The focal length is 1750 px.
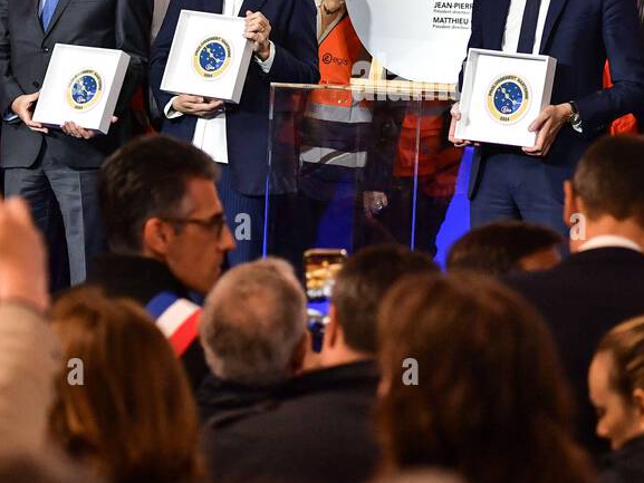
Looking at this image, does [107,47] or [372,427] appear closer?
[372,427]

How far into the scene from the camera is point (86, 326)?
2.43 metres

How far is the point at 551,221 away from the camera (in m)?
5.64

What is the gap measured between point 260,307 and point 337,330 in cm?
20

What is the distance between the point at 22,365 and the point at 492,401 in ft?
1.84

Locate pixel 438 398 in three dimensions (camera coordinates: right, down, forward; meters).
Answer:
(0.14, 0.19, 2.11)

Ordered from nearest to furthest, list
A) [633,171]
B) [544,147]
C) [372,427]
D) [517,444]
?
[517,444] < [372,427] < [633,171] < [544,147]

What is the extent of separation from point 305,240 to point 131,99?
1.06 meters

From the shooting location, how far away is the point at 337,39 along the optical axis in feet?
24.3

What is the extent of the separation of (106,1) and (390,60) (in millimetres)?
1592

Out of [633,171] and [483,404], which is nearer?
[483,404]

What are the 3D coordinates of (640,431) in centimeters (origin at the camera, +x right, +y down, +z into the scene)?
(51, 30, 280)

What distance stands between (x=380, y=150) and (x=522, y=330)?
3547 mm

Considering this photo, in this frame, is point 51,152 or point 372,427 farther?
point 51,152

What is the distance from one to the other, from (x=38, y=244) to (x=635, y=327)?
1190 millimetres

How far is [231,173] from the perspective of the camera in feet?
20.3

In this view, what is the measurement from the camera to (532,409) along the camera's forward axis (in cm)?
211

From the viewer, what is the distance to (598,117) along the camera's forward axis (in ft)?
18.4

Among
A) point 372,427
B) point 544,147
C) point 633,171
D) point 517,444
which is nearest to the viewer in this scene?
point 517,444

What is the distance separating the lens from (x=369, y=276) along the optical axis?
306cm

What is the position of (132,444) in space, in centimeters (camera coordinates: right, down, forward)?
(-25, 26, 232)

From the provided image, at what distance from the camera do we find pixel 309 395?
276 cm

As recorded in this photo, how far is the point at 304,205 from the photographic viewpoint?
5.72m
